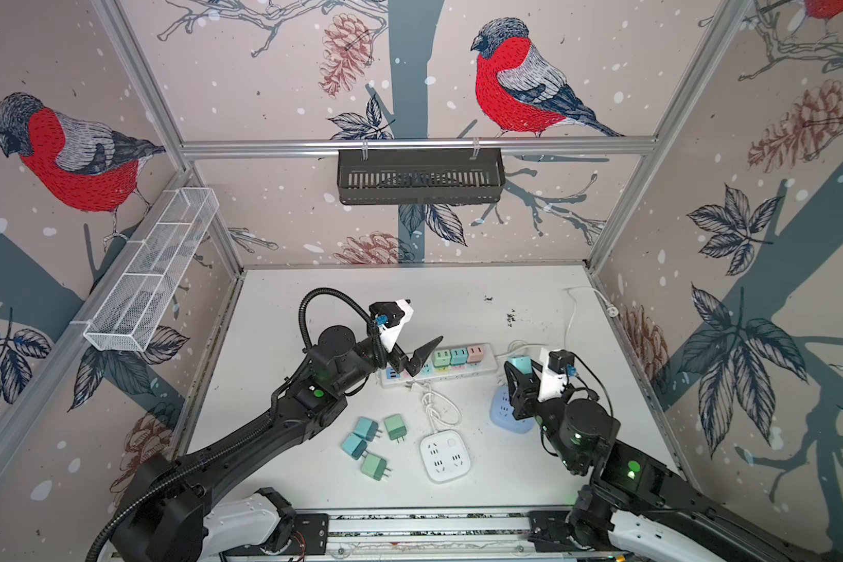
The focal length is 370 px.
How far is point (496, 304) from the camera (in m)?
1.132
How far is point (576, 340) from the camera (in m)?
1.044
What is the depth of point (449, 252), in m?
1.248
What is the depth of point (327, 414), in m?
0.579
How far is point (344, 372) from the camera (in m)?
0.593
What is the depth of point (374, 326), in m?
0.662
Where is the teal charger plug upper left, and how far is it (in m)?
(367, 428), 0.871 m
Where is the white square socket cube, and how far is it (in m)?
(445, 454), 0.824 m
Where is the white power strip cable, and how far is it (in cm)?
(613, 312), 114.4 cm
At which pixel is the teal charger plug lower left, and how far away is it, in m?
(355, 446), 0.841 m
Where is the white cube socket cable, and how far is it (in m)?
(439, 407), 0.924 m
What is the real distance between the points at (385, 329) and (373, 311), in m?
0.094
